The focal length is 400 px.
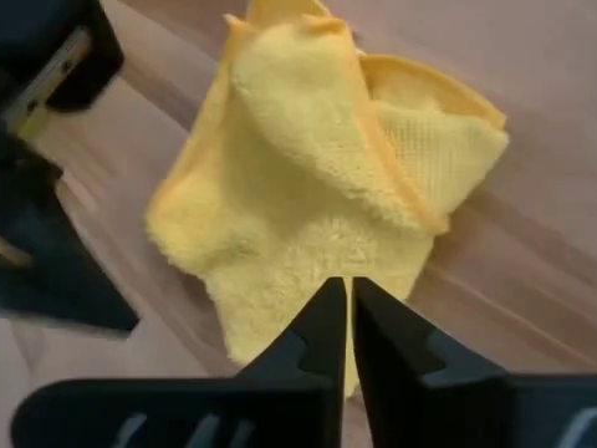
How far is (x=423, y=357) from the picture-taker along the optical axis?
6.3cm

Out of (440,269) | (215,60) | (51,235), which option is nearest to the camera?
(51,235)

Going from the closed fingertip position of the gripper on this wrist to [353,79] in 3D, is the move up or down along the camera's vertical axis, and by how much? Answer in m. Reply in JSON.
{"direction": "up", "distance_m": 0.074}

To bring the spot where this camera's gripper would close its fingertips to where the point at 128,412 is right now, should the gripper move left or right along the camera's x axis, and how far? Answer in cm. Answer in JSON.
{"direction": "left", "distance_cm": 2.9}

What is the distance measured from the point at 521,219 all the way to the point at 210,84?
0.180 m

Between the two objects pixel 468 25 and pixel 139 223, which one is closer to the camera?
pixel 468 25

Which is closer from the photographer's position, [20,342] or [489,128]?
[489,128]

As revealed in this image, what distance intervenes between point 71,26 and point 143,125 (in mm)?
136

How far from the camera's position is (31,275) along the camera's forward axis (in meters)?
0.137

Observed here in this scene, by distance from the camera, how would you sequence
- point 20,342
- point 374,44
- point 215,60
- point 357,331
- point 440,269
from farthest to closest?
point 20,342, point 215,60, point 374,44, point 440,269, point 357,331

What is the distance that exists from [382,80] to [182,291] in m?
0.152

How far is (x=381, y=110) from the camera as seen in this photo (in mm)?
155

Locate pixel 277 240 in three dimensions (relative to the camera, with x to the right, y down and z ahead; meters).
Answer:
(-0.009, 0.007, 0.179)

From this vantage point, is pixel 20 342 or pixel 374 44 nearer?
pixel 374 44

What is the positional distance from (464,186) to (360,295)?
77 mm

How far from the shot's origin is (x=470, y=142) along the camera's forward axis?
141 mm

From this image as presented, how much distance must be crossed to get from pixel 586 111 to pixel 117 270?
0.257 m

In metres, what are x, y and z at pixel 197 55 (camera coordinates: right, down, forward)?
(-0.061, -0.102, 0.246)

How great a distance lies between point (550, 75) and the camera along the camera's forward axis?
145mm

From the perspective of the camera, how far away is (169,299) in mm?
231

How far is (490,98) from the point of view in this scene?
6.11 inches

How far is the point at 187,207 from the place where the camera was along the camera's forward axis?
0.195m

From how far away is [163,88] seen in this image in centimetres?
25.8

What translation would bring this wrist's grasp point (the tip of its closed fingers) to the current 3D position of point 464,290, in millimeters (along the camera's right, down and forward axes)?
(49, 6, 42)

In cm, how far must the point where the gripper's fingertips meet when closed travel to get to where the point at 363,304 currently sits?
2.2

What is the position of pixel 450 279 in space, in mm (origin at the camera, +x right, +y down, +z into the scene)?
(59, 21, 154)

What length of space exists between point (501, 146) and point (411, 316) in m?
0.091
